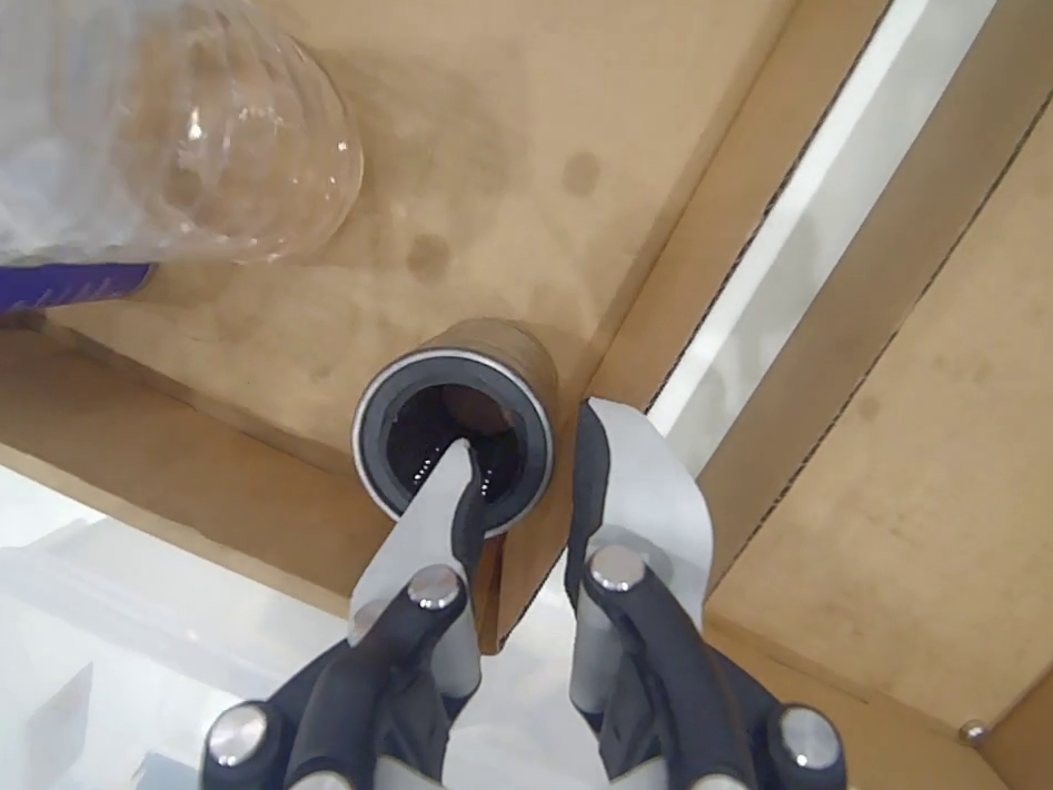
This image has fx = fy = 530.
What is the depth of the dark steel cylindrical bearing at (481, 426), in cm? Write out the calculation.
Real size ≈ 4.8 cm
Opposite edges: (353, 421), (551, 430)
Apparent size = √((551 - 353)² + (430 - 421)²) = 198 px
Distance from the camera = focal length × real size / apparent size = 530 × 4.8 / 198 = 12.8 cm
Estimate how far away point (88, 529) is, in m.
0.140
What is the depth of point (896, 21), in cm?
15.5
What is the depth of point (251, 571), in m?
0.148
